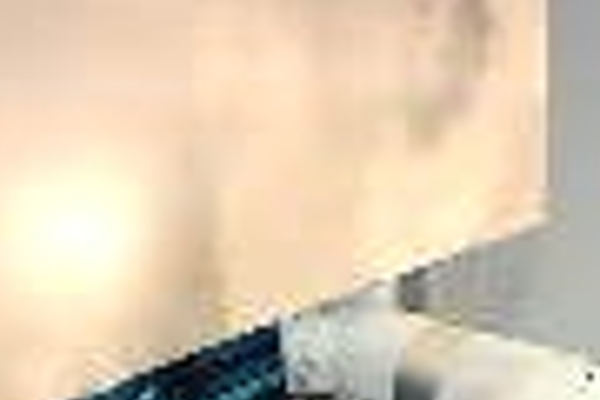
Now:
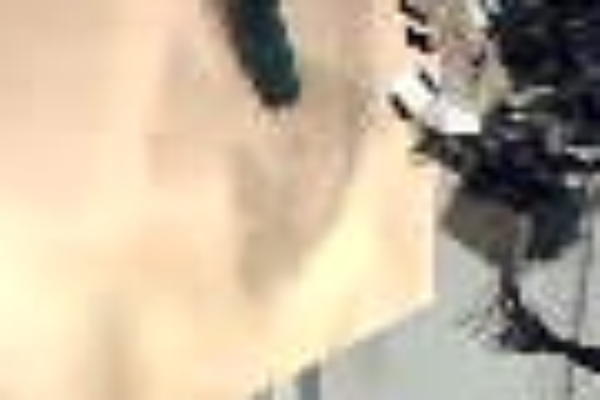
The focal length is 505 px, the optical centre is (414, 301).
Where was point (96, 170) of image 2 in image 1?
[185, 21]
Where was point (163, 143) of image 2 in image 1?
[256, 3]
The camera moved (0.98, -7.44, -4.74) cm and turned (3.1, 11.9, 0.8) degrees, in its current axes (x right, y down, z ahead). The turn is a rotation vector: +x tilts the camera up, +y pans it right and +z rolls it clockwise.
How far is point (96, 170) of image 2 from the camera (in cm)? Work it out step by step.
In image 1: (185, 21)
Lens distortion: too large to triangulate
Estimated depth ≈ 30.2 cm
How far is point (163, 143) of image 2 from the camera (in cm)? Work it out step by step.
In image 1: (256, 3)
Lens distortion: too large to triangulate
Estimated depth ≈ 34.5 cm
